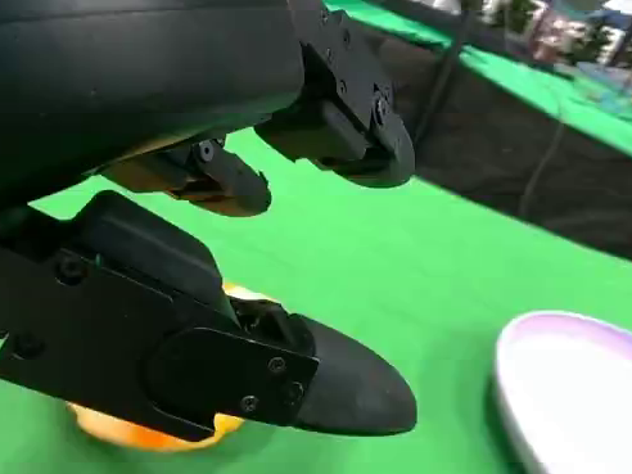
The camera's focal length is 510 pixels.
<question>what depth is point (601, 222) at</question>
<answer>94.3 centimeters.</answer>
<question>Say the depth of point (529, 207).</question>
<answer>96.2 centimeters.</answer>
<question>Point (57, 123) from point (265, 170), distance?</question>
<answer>40.0 centimeters.</answer>
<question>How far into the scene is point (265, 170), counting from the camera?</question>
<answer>45.6 centimeters.</answer>
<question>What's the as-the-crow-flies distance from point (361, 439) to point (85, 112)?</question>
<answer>20.2 centimeters.</answer>
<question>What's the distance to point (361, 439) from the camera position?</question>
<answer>22.5 centimeters.</answer>
